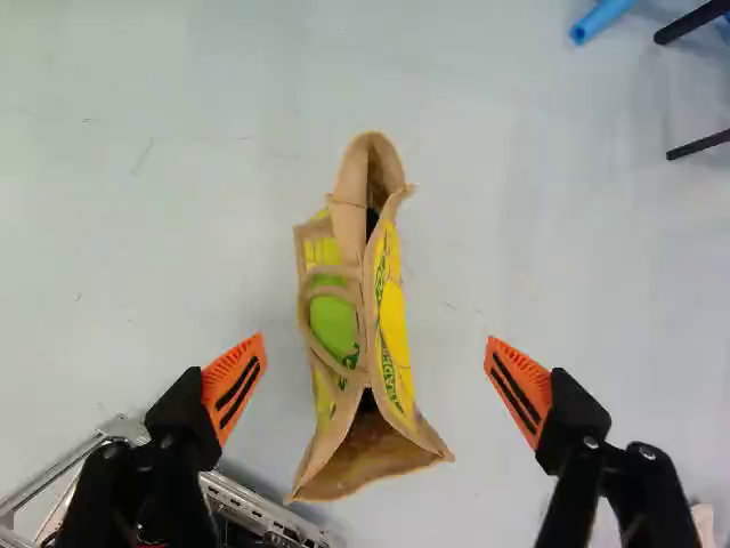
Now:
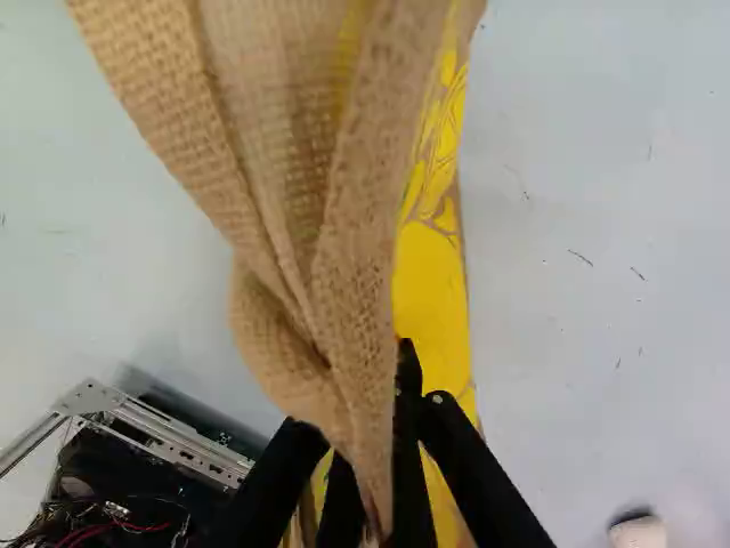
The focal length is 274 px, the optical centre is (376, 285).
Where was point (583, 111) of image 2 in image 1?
[428, 237]
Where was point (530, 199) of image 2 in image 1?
[414, 275]
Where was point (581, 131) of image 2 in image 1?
[430, 245]
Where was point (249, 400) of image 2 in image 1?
[241, 433]
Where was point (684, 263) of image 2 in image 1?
[500, 304]
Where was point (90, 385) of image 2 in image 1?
[122, 417]
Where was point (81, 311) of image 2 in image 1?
[118, 364]
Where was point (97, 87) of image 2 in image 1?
[185, 224]
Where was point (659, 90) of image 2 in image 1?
[459, 227]
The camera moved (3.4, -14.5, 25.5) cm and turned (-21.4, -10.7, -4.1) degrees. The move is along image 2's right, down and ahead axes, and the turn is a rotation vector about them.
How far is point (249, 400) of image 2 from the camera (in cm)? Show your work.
Match in image 1: (241, 433)
Lens distortion: small
Corrected for the turn = (241, 433) rotated by (21.4, 10.7, 4.1) degrees = (306, 307)
Shift in y = 307 - 400 = -93 px
Pixels from centre = 307 - 285 = 22 px
Depth = (focal length · move down - pixels from centre · move ahead) / shift = (274 · (-14.5) - 22 · 25.5) / (-93) = (-3973 - 561) / (-93) = -4534 / (-93) = 48.8 cm
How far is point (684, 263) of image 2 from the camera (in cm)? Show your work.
Match in image 1: (500, 304)
Lens distortion: too large to triangulate
Depth by eye ≈ 35.9 cm
